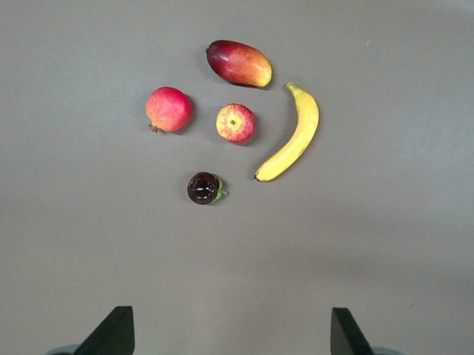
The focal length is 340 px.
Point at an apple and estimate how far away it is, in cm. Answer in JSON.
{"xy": [235, 122], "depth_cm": 58.5}
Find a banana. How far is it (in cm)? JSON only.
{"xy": [303, 132], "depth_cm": 61.2}
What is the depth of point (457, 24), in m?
0.606
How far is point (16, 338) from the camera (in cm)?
72.8
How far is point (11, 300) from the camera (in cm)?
71.6
